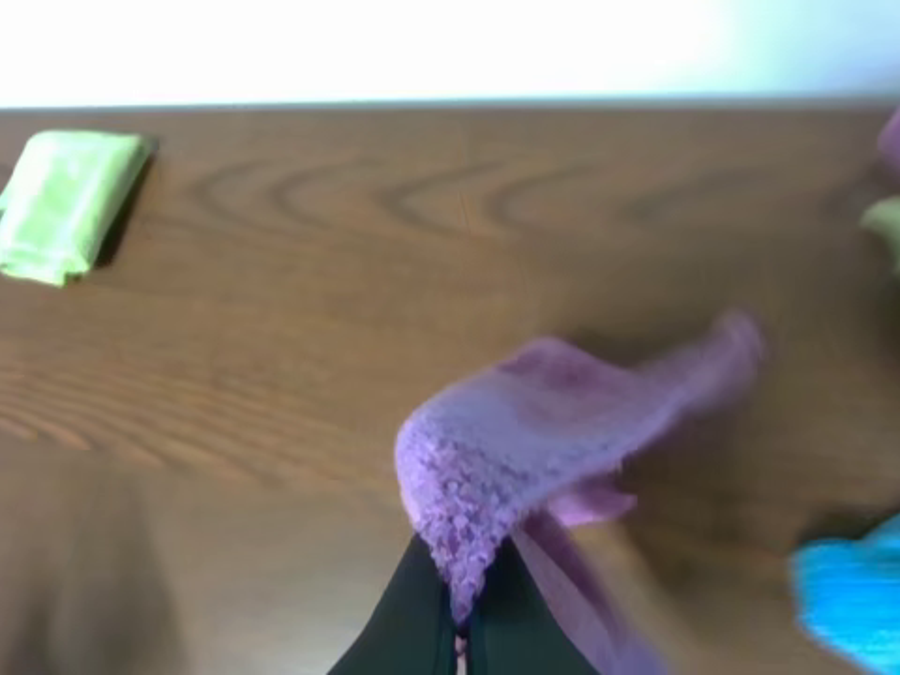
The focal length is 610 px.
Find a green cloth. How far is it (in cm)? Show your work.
Location: (47, 222)
Opposite edges: (13, 276), (86, 132)
Span in pixels = √((86 - 13)² + (276 - 132)²) = 161 px
Real span ≈ 15.3 cm
Distance = focal length × real span / span in pixels = 610 × 15.3 / 161 = 58.0 cm
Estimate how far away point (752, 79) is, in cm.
46.6
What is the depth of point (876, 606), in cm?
29.2
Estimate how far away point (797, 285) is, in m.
0.41
